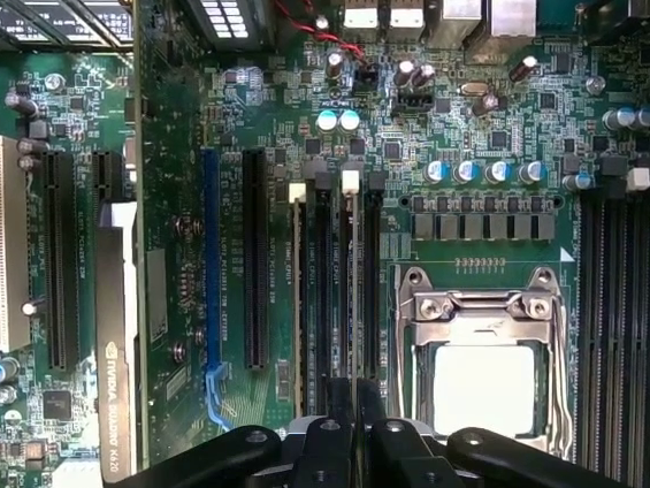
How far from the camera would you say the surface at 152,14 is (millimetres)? 128 mm
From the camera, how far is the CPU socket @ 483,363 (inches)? 7.5 in
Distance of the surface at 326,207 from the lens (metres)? 0.184 m
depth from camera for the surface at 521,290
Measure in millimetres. 195 mm
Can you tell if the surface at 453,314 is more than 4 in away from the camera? yep
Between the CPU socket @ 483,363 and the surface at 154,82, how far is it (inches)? 6.4 in
